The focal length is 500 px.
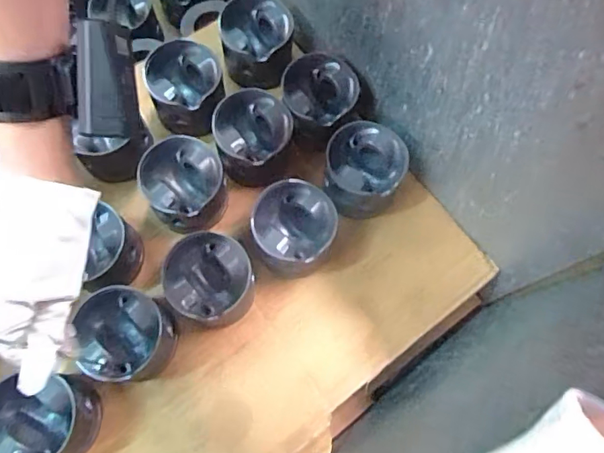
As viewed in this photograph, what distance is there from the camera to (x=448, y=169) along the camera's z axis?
0.55 meters

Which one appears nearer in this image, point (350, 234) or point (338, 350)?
point (338, 350)

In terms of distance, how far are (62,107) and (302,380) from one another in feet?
1.17

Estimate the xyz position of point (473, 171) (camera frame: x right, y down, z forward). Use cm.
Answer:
(17.5, -5.6, 51.5)

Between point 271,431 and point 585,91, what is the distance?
408 mm

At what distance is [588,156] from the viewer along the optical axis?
383 mm

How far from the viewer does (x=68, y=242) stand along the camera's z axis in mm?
333

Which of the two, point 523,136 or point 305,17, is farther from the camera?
point 305,17

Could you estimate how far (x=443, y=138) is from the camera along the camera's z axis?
20.68 inches

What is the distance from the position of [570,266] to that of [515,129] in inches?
5.86

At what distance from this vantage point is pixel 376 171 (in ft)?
1.95

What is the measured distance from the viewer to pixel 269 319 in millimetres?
554

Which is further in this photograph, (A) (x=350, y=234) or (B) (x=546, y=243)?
(A) (x=350, y=234)

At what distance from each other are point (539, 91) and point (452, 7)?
99 mm

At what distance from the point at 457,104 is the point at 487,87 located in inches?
1.93

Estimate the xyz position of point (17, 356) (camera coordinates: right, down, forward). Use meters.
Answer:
(-0.186, 0.085, 0.325)

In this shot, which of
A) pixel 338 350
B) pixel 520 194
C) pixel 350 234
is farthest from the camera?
pixel 350 234

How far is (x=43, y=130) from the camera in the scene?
12.26 inches

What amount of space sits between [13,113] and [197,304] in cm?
25.2

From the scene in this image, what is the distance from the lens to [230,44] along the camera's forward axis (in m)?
0.60

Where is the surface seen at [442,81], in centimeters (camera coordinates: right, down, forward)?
(13.2, -13.7, 47.7)

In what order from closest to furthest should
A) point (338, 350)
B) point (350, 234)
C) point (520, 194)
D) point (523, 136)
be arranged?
point (523, 136) < point (520, 194) < point (338, 350) < point (350, 234)

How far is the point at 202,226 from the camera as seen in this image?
58.4 cm
